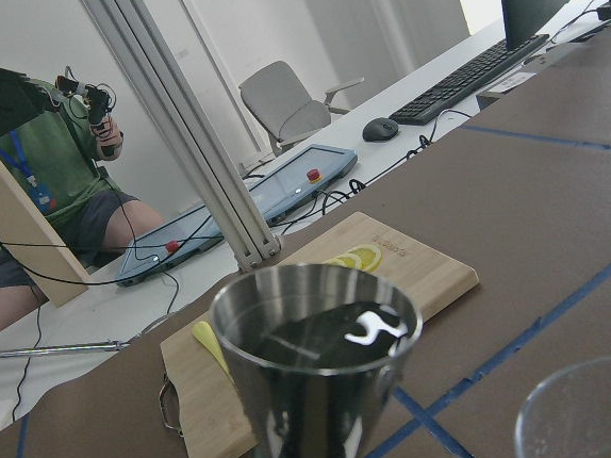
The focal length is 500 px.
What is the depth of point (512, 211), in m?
0.574
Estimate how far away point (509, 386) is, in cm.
38.9
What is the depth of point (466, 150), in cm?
74.6
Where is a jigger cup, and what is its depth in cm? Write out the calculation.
Location: (311, 412)
Edge pixels: (228, 363), (402, 363)
Apparent span = 402 − 228 = 174 px
Real span ≈ 7.0 cm
Distance from the camera = focal length × real span ÷ apparent span = 500 × 7.0 ÷ 174 = 20.1 cm
